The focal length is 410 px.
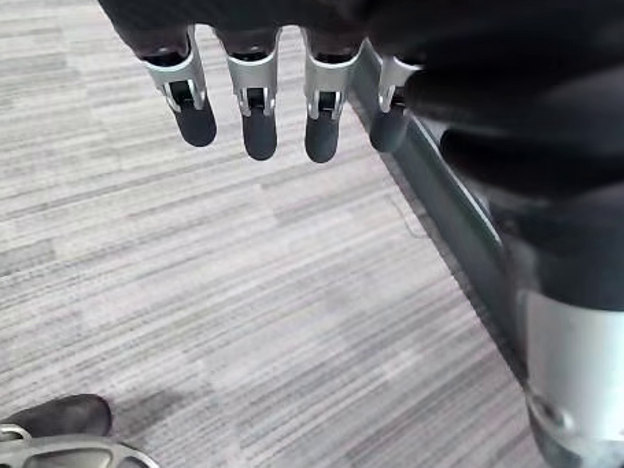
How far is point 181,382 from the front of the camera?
0.55m

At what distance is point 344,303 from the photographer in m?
0.68

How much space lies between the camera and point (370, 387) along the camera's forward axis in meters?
0.62

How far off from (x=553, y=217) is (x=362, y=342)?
0.62 meters

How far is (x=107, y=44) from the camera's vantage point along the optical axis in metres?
0.75

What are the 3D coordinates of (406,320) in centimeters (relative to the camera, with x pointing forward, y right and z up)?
(69.6, 16.0, -14.7)

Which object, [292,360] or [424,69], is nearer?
[424,69]

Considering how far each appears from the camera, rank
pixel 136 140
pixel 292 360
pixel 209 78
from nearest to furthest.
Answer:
pixel 292 360, pixel 136 140, pixel 209 78

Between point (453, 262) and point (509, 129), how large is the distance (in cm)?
75.3

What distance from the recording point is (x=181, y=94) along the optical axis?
0.469 ft

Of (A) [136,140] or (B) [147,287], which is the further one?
(A) [136,140]

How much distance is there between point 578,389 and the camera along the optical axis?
0.08 metres

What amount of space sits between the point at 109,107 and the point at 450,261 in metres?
0.65

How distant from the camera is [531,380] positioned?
92 mm

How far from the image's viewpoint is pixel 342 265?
2.314 feet

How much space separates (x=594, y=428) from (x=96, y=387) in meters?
0.57

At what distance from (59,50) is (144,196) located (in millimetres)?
307

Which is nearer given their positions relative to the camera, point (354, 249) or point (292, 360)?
point (292, 360)

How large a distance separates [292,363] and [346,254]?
21.0 centimetres

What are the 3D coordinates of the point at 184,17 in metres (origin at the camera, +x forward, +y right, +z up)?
(0.085, -0.026, 0.043)

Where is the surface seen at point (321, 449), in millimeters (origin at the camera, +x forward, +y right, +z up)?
(566, 14, -300)

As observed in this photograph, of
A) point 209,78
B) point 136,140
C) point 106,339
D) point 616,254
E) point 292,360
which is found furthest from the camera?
point 209,78

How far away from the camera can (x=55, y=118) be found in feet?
2.15
